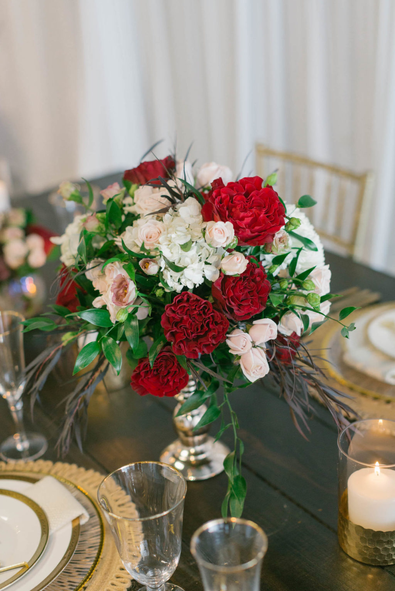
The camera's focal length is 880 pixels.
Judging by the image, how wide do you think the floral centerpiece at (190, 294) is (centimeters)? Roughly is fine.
45 centimeters.

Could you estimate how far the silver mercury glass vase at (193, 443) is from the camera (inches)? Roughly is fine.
53 inches.

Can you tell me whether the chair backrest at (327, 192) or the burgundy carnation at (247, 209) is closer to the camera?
The burgundy carnation.

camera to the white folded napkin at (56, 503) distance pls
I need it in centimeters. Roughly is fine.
123 centimeters.

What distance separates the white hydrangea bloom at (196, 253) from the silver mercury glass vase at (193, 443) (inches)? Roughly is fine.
14 inches.

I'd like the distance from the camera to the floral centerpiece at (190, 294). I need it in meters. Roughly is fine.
1.11 meters.

